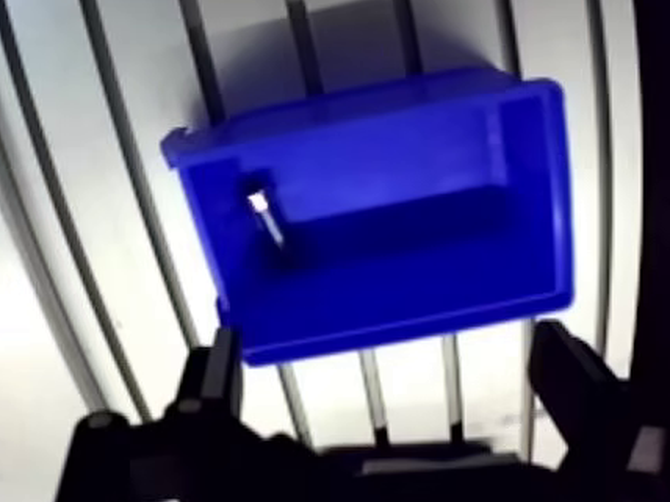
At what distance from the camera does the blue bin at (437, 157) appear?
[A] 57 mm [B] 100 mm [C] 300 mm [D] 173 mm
C
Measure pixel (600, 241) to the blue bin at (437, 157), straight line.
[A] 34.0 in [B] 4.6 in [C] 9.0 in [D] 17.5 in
B
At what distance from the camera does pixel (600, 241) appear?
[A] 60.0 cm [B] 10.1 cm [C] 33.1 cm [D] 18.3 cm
C
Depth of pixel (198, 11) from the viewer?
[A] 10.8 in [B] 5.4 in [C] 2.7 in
A
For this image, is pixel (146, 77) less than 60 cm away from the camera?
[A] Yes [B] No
A
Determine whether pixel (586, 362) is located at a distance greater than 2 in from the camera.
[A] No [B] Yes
B
